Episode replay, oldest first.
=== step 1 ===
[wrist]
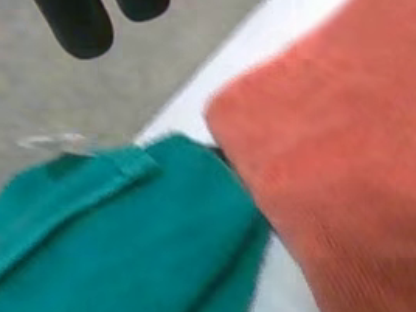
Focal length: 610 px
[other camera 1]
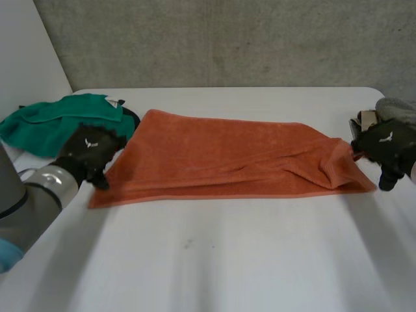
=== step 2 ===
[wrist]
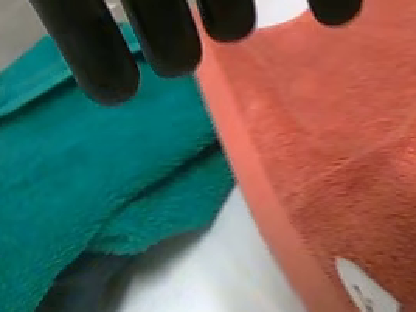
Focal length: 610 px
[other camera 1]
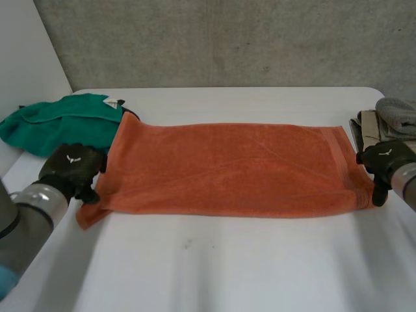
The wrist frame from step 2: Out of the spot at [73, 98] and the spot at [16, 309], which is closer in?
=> spot at [16, 309]
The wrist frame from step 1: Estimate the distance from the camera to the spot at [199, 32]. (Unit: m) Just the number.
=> 0.686
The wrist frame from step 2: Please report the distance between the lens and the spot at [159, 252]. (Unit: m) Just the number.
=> 0.336
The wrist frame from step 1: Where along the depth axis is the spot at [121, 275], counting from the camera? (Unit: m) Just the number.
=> 0.302
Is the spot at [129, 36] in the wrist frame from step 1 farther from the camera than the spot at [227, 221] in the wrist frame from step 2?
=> Yes
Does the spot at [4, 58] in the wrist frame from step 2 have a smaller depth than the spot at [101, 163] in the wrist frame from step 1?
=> No
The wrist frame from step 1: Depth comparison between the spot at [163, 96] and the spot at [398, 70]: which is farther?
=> spot at [163, 96]
